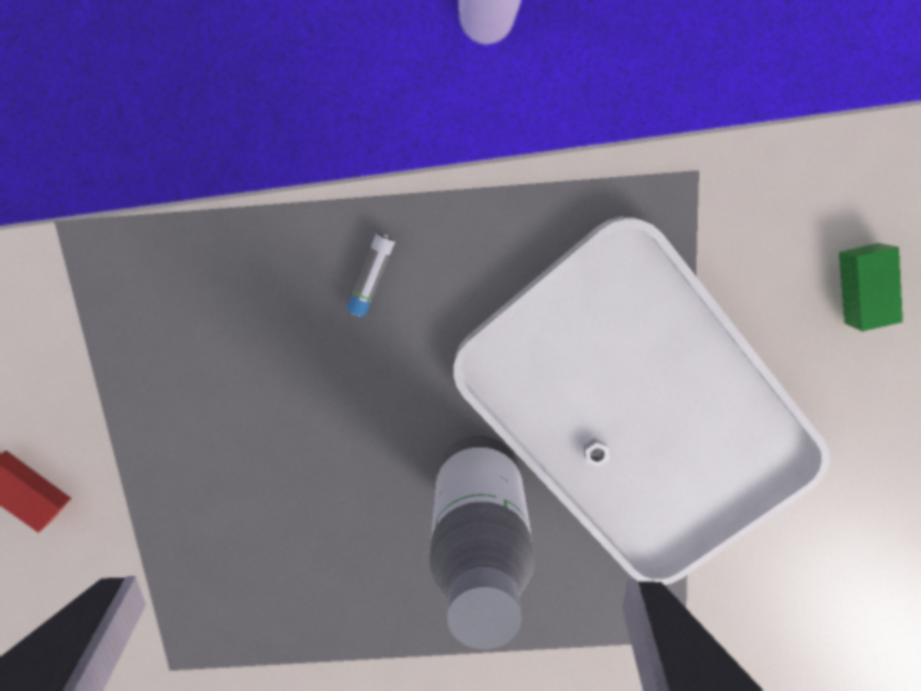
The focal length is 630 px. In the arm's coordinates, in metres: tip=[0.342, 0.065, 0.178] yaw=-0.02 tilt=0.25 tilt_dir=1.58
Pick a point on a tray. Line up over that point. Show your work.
Tray: at (641, 395)
Spot straight below the gripper: (432, 332)
Offset right in the picture ≈ 0.117 m
Offset up in the picture ≈ -0.035 m
Picture right, in the arm's axes = (cos(yaw), sin(yaw)) = (cos(-0.02), sin(-0.02)) = (1.000, -0.020)
Picture up, in the arm's axes = (-sin(yaw), cos(yaw)) = (0.020, 1.000)
Move = offset right × picture right + offset up × picture up = 0.117 × (1.000, -0.020) + (-0.035) × (0.020, 1.000) = (0.116, -0.037) m
Target = tip + move = (0.342, 0.065) + (0.116, -0.037) = (0.458, 0.028) m
Length of the move = √(0.116² + (-0.037)²) = 0.122 m
Lined up to begin with (within 0.02 m)? 0.122 ≥ 0.02, so no
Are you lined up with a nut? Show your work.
Nut: at (600, 457)
Spot straight below the gripper: (432, 332)
Offset right in the picture ≈ 0.095 m
Offset up in the picture ≈ -0.071 m
Picture right, in the arm's axes = (cos(yaw), sin(yaw)) = (cos(-0.02), sin(-0.02)) = (1.000, -0.020)
Picture up, in the arm's axes = (-sin(yaw), cos(yaw)) = (0.020, 1.000)
Move = offset right × picture right + offset up × picture up = 0.095 × (1.000, -0.020) + (-0.071) × (0.020, 1.000) = (0.094, -0.073) m
Target = tip + move = (0.342, 0.065) + (0.094, -0.073) = (0.436, -0.008) m
Length of the move = √(0.094² + (-0.073)²) = 0.119 m
Lined up (within 0.02 m)? 0.119 ≥ 0.02, so no
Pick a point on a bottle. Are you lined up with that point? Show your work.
Bottle: at (481, 542)
Spot straight below the gripper: (432, 332)
Offset right in the picture ≈ 0.025 m
Offset up in the picture ≈ -0.068 m
Picture right, in the arm's axes = (cos(yaw), sin(yaw)) = (cos(-0.02), sin(-0.02)) = (1.000, -0.020)
Picture up, in the arm's axes = (-sin(yaw), cos(yaw)) = (0.020, 1.000)
Move = offset right × picture right + offset up × picture up = 0.025 × (1.000, -0.020) + (-0.068) × (0.020, 1.000) = (0.024, -0.069) m
Target = tip + move = (0.342, 0.065) + (0.024, -0.069) = (0.366, -0.004) m
Length of the move = √(0.024² + (-0.069)²) = 0.073 m
Lined up (within 0.02 m)? 0.073 ≥ 0.02, so no
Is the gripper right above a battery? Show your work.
Battery: at (370, 274)
Spot straight below the gripper: (432, 332)
Offset right in the picture ≈ -0.032 m
Offset up in the picture ≈ 0.034 m
Picture right, in the arm's axes = (cos(yaw), sin(yaw)) = (cos(-0.02), sin(-0.02)) = (1.000, -0.020)
Picture up, in the arm's axes = (-sin(yaw), cos(yaw)) = (0.020, 1.000)
Move = offset right × picture right + offset up × picture up = -0.032 × (1.000, -0.020) + 0.034 × (0.020, 1.000) = (-0.031, 0.035) m
Target = tip + move = (0.342, 0.065) + (-0.031, 0.035) = (0.311, 0.100) m
Length of the move = √((-0.031)² + 0.035²) = 0.047 m
Lined up (within 0.02 m)? 0.047 ≥ 0.02, so no
